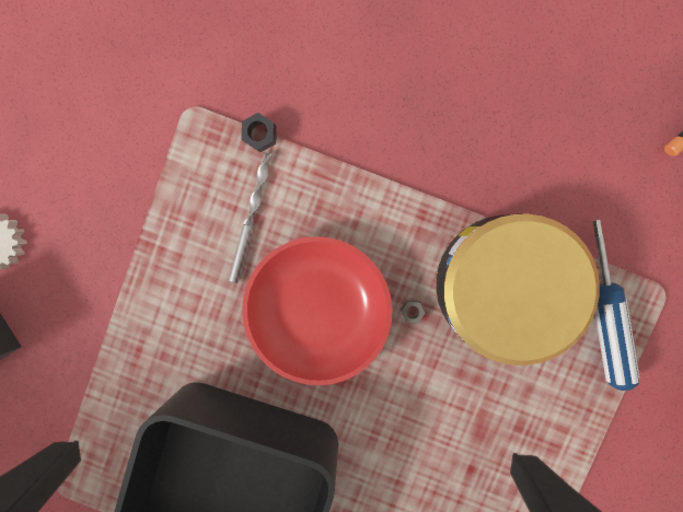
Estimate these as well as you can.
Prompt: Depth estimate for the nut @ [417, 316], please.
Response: ~272 millimeters

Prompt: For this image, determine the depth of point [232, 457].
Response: ~286 millimeters

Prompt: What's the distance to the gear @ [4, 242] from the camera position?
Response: ~279 millimeters

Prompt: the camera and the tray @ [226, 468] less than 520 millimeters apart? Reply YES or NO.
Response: YES

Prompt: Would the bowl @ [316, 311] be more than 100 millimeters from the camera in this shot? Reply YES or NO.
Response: YES

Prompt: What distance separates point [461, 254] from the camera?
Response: ~240 millimeters

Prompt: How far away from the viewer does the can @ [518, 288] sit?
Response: ~239 millimeters

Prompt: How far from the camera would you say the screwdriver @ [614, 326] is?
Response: ~257 millimeters

